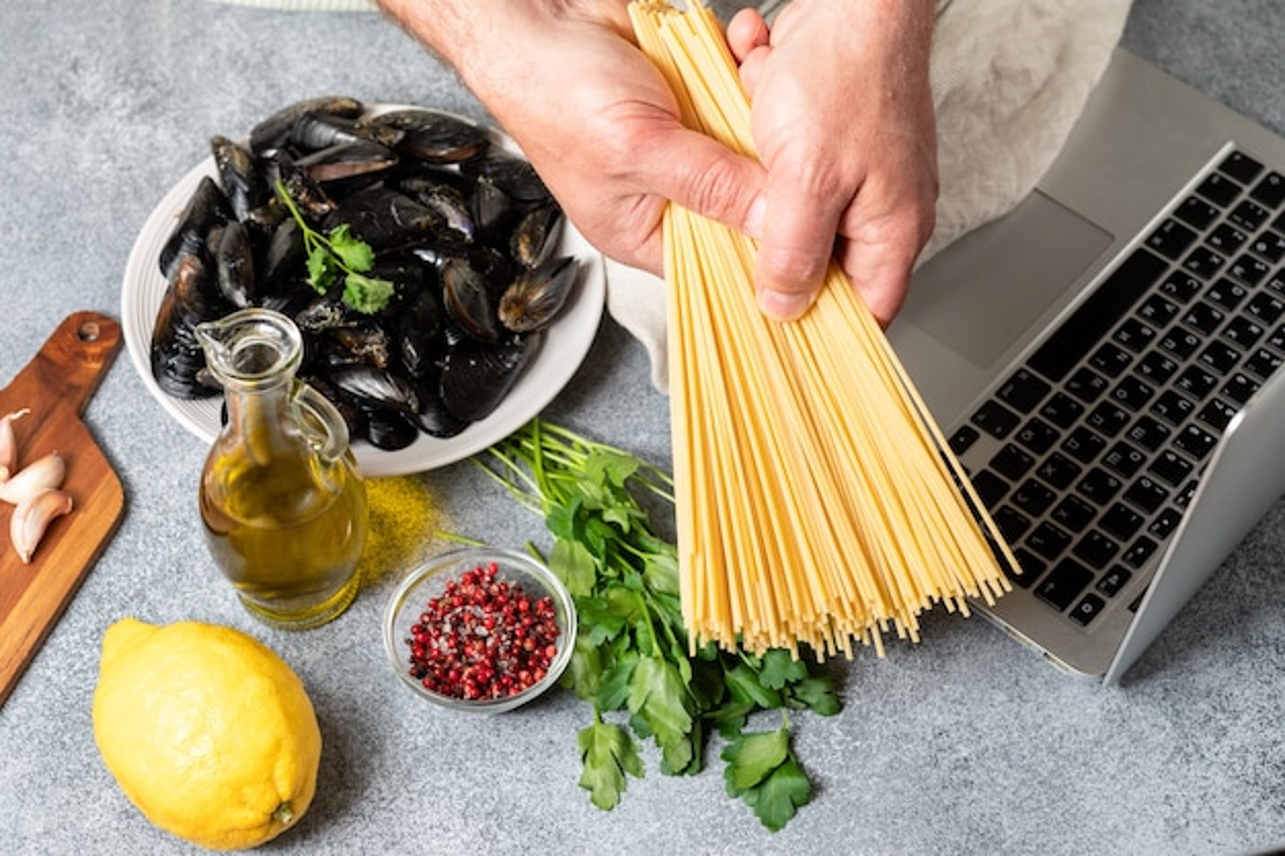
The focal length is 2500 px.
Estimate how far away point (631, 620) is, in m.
1.029
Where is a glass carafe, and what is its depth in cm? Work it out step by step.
Position in the image: (280, 477)
Endpoints: (251, 308), (308, 625)
Span in the image = √((308 - 251)² + (625 - 308)²) = 322 px
Real span ≈ 12.9 cm
Depth = focal length · real span / span in the image = 2500 · 12.9 / 322 = 100.2 cm
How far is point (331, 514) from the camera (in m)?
1.015
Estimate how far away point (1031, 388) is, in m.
1.093
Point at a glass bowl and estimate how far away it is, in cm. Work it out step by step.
Position in the image: (477, 631)
Endpoints: (384, 625), (573, 631)
Span in the image = √((573 - 384)² + (631 - 625)²) = 189 px
Real span ≈ 7.9 cm
Depth = focal length · real span / span in the image = 2500 · 7.9 / 189 = 104.5 cm
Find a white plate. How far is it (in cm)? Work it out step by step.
Position in the image: (372, 458)
Endpoints: (122, 310), (577, 368)
Span in the image = √((577 - 122)² + (368 - 310)²) = 459 px
Real span ≈ 20.1 cm
Depth = focal length · real span / span in the image = 2500 · 20.1 / 459 = 109.5 cm
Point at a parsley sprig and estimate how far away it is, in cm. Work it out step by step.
Position in the image: (653, 633)
Endpoints: (526, 428), (772, 826)
Span in the image = √((772 - 526)² + (826 - 428)²) = 468 px
Real span ≈ 19.2 cm
Depth = focal length · real span / span in the image = 2500 · 19.2 / 468 = 102.6 cm
